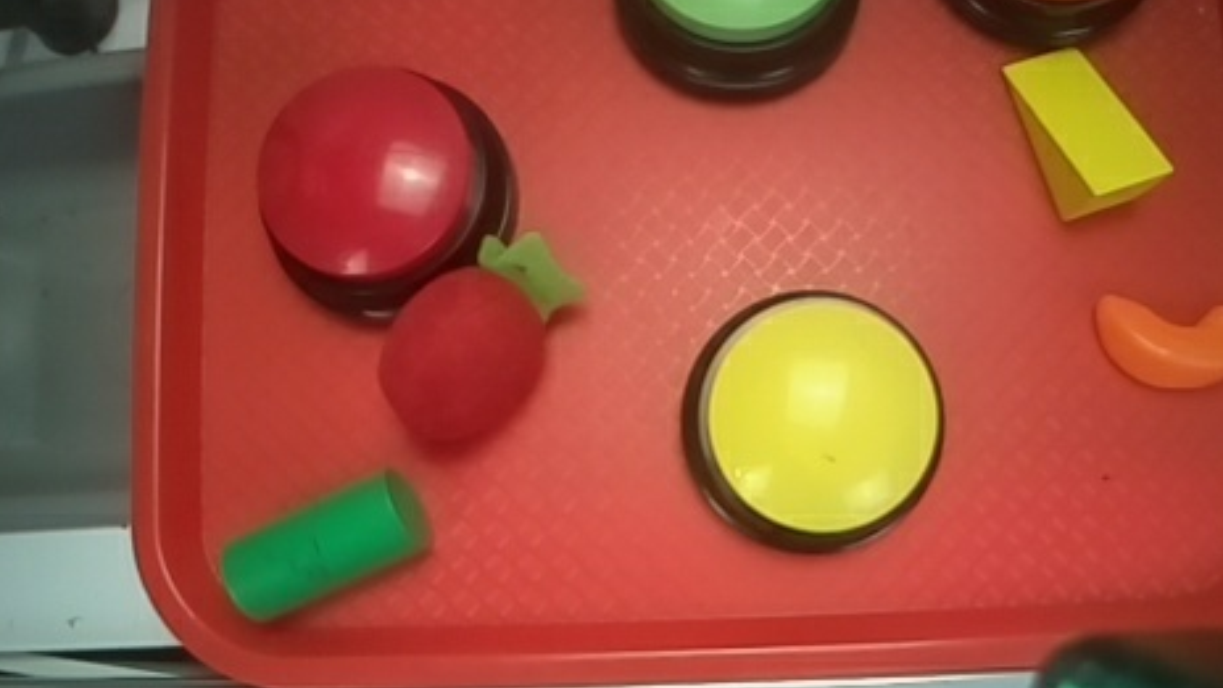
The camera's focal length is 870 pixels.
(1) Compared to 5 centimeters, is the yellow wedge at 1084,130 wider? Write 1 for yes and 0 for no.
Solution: 0
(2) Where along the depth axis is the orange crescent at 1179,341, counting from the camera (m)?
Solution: About 0.286 meters
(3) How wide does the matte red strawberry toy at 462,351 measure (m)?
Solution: About 0.045 meters
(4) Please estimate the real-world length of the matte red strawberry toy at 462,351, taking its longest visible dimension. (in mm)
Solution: About 68 millimeters
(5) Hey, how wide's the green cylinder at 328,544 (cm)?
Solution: About 2.8 centimeters
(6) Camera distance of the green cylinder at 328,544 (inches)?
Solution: About 10.3 inches
